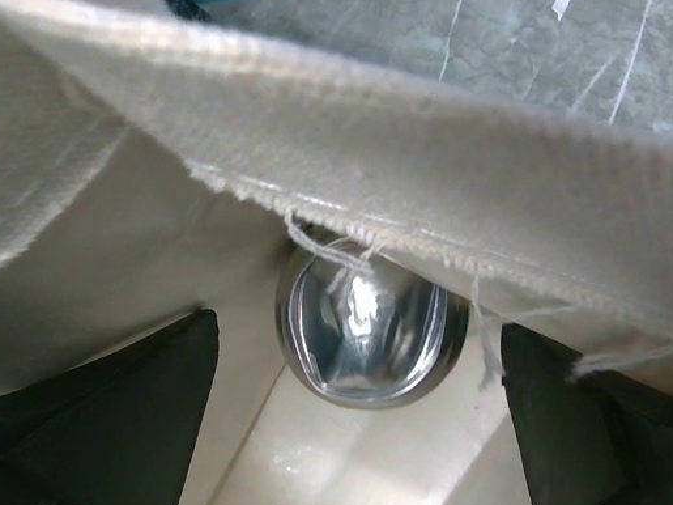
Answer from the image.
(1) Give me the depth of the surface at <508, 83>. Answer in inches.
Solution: 11 in
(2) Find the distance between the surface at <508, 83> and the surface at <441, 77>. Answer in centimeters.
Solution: 4 cm
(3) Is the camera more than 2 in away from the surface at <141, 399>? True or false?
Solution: True
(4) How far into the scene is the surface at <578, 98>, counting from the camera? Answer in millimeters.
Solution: 273 mm
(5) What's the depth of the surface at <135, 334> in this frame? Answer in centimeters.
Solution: 13 cm
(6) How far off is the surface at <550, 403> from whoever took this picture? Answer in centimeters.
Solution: 10 cm
